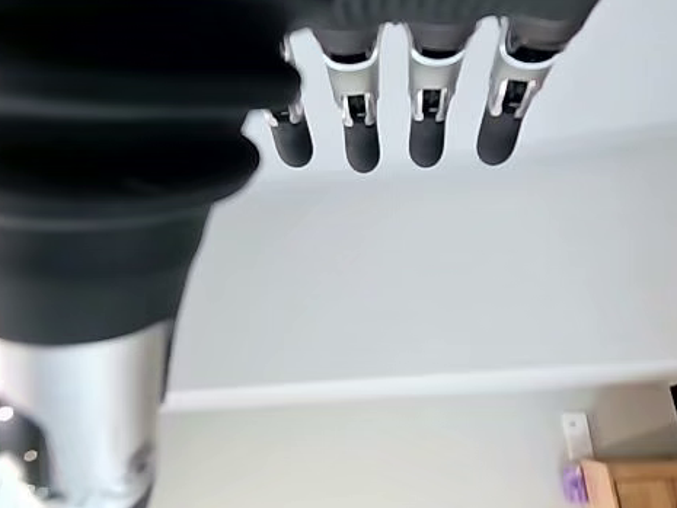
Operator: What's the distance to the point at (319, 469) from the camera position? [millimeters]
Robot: 1490 mm
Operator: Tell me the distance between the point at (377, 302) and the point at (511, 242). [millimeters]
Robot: 372 mm
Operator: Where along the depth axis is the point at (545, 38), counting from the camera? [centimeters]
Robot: 10.4 cm
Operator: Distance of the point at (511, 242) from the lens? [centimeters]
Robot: 114.9 cm
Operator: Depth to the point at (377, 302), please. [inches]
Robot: 46.0 in
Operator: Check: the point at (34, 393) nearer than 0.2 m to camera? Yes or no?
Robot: yes
